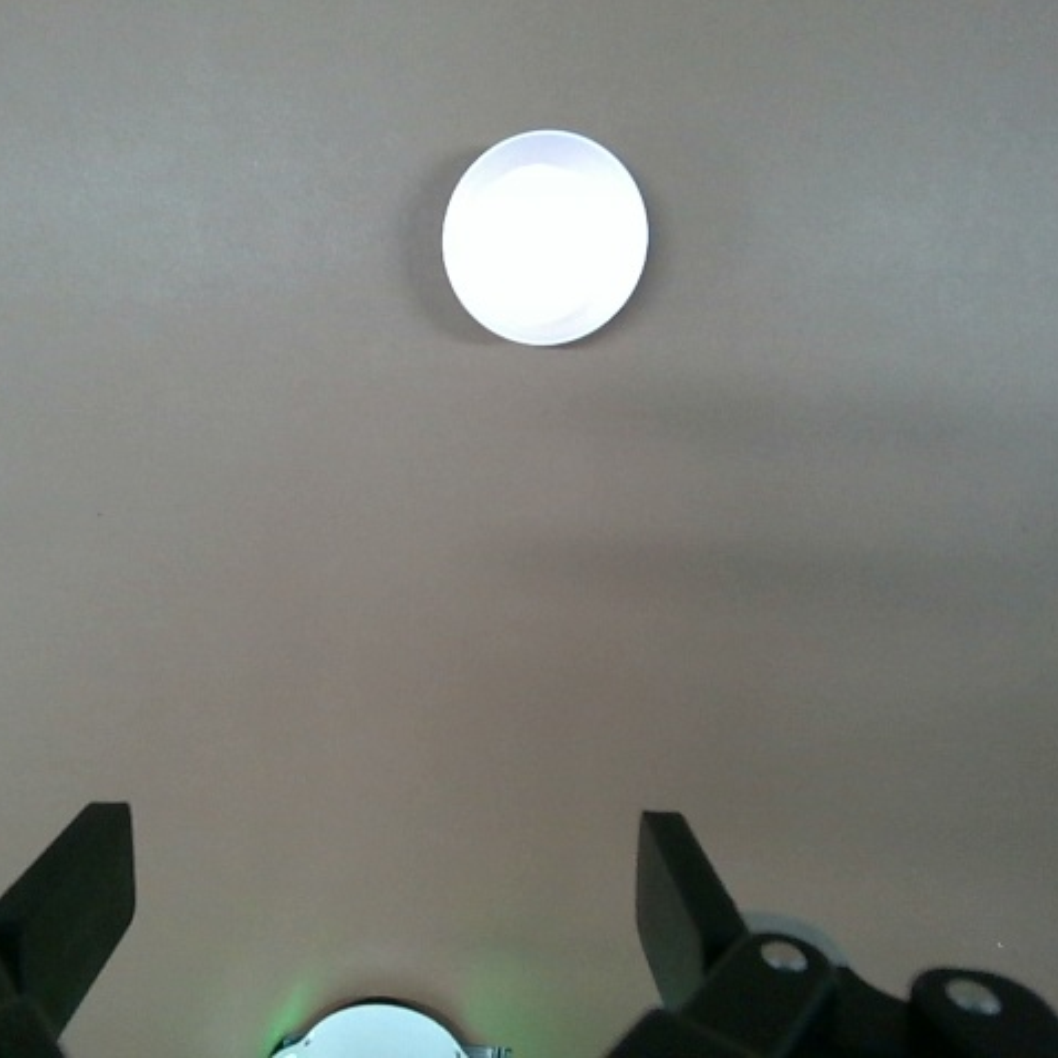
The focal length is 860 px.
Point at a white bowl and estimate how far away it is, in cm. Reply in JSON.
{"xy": [545, 222], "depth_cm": 53.3}
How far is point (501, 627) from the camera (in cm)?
61.0
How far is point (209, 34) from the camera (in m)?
0.516
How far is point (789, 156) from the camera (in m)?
0.523
